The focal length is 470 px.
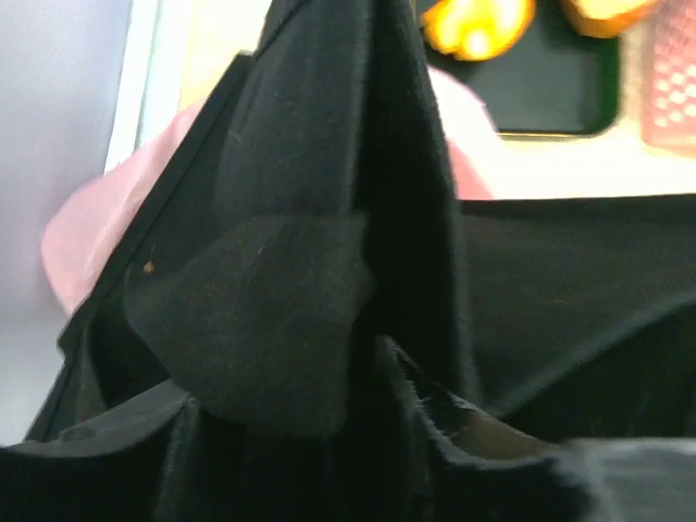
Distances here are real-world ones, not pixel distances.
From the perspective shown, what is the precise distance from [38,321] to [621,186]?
0.48 m

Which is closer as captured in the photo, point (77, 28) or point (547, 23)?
point (77, 28)

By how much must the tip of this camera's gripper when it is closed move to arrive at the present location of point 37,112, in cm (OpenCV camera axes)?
(-18.7, -12.0, 14.4)

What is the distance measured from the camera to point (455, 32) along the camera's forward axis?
1.167ft

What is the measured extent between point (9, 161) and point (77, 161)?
74 mm

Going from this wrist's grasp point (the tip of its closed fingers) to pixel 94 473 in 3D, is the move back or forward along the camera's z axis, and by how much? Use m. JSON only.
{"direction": "back", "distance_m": 0.097}

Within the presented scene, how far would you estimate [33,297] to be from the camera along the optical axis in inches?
12.51

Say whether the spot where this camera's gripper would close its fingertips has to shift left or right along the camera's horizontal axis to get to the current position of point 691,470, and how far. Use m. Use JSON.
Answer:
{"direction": "right", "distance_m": 0.035}

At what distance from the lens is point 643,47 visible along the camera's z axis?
40.9cm

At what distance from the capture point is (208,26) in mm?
372

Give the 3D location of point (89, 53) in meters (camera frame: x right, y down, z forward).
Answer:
(-0.190, -0.152, 0.338)

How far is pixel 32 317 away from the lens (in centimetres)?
32.1

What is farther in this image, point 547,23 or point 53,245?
point 547,23

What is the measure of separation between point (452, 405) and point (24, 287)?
32.2 centimetres

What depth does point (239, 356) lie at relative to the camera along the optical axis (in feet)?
0.32

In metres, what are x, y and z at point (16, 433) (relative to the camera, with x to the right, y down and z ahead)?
(-0.233, 0.121, 0.318)

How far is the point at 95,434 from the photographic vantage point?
6.9 cm

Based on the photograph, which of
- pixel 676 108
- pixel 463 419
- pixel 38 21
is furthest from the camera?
pixel 676 108

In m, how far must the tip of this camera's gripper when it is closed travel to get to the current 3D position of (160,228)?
0.20

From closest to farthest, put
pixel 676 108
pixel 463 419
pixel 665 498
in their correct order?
pixel 665 498 < pixel 463 419 < pixel 676 108

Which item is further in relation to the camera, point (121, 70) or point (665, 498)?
point (121, 70)

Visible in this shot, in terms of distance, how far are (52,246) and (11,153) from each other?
0.224ft

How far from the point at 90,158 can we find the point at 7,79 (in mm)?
105

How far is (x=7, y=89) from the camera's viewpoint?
0.26 meters

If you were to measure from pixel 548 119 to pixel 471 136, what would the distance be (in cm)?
11.5

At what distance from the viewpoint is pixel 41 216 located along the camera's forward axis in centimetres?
31.5

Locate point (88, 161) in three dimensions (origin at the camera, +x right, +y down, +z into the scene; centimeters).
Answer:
(-20.4, -7.8, 36.1)
